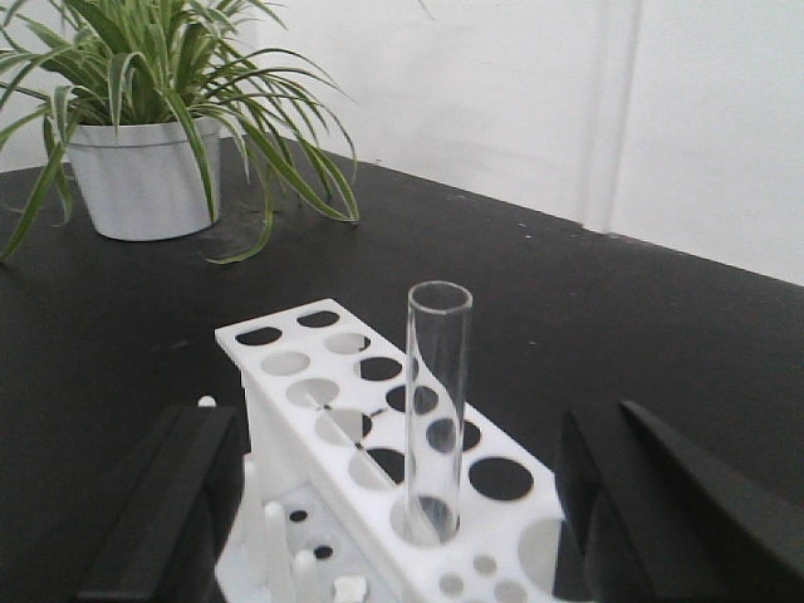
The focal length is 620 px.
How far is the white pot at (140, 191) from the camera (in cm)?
67.3
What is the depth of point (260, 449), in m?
0.316
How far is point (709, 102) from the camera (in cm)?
61.3
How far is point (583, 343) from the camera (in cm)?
50.0
